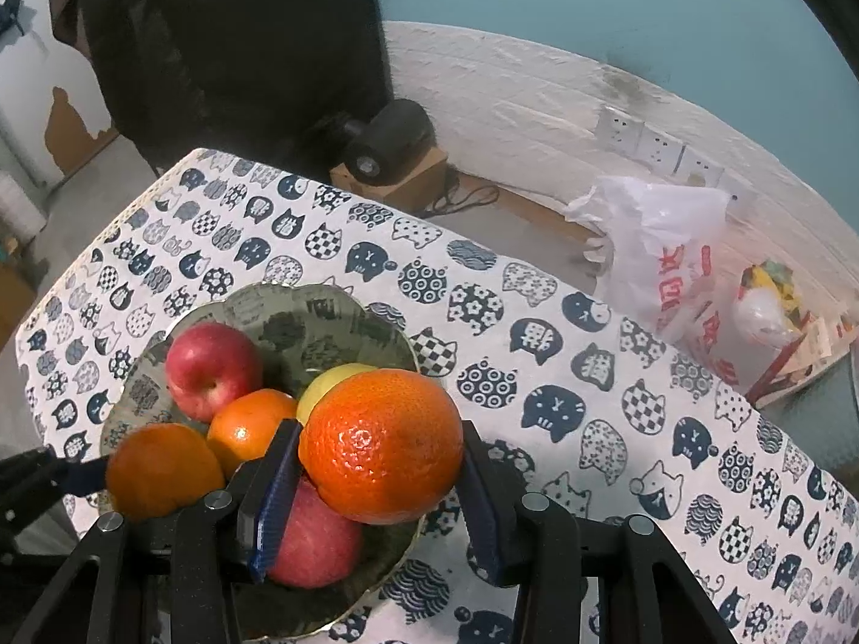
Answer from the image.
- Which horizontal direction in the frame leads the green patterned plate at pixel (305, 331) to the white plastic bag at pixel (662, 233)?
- right
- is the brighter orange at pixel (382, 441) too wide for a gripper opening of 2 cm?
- yes
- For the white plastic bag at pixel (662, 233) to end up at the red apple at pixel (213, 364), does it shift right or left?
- left
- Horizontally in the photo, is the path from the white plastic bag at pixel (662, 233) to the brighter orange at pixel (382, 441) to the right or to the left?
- left
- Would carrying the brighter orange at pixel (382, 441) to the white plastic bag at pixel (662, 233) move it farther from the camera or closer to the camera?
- farther
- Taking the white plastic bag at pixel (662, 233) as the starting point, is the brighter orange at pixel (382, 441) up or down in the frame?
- down
